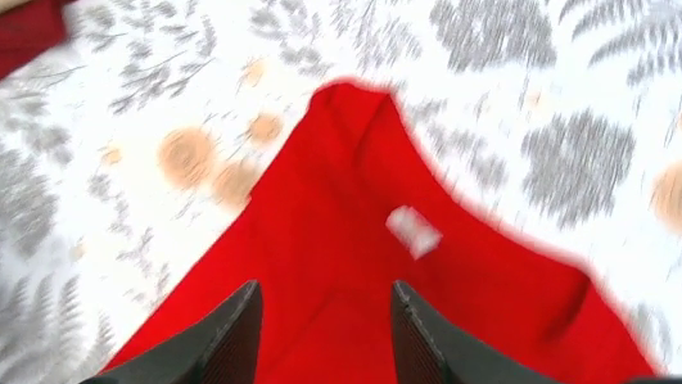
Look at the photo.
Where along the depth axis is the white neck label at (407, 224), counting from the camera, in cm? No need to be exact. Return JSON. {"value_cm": 28}
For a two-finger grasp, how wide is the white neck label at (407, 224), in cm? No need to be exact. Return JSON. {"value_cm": 2}
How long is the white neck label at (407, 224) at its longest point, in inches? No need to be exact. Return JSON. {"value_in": 1}
